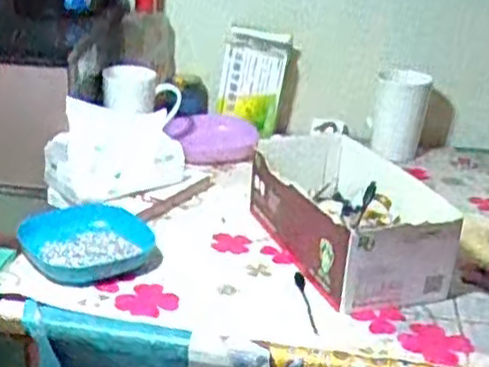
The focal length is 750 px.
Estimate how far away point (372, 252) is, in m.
0.80
